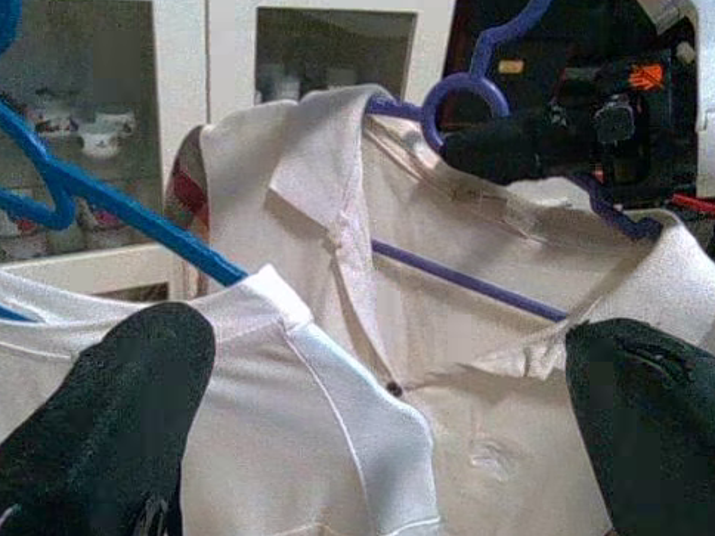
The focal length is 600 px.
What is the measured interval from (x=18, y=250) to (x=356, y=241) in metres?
0.644

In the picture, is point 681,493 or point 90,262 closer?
point 681,493

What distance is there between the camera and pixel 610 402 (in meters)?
0.087

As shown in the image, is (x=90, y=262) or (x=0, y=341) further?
(x=90, y=262)

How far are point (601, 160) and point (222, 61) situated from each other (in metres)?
0.607

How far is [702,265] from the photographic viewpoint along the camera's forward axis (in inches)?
11.13

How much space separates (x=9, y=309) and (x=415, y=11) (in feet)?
2.491

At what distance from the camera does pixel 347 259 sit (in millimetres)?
344

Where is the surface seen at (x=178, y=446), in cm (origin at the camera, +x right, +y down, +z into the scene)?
(-2.7, 2.7, 8.7)

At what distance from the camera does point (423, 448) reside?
22.7 centimetres

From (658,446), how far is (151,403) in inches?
2.56

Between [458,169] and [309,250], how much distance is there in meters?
0.098

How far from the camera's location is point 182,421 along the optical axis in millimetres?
88

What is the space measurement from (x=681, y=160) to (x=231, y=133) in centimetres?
23.2

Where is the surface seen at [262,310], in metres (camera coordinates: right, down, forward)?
(-0.033, 0.015, 0.207)

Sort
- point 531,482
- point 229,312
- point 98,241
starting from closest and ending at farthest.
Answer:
point 229,312, point 531,482, point 98,241

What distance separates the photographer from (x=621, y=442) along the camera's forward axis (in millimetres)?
84

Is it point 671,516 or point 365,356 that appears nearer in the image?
point 671,516

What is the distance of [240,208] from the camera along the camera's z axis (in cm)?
35.9

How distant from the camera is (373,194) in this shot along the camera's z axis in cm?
33.8

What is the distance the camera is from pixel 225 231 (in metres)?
0.367

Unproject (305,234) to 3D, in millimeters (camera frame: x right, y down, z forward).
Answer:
(-31, -19, 346)

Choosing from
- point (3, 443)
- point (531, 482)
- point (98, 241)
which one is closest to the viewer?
point (3, 443)
